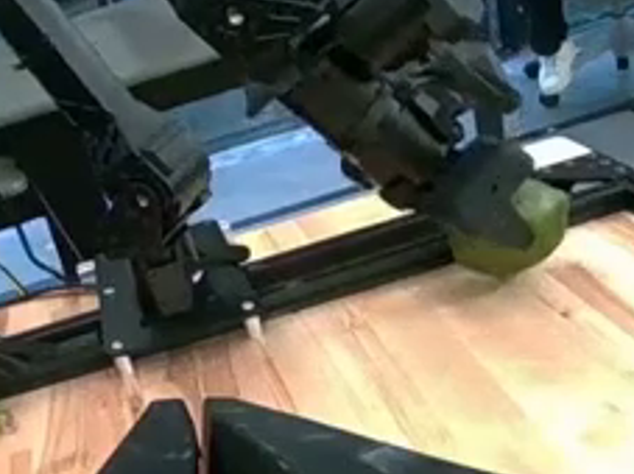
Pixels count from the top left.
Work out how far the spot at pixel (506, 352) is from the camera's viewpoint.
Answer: Around 24.2 in
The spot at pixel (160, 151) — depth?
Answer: Around 26.1 in
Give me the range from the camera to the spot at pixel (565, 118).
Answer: Around 129.8 in
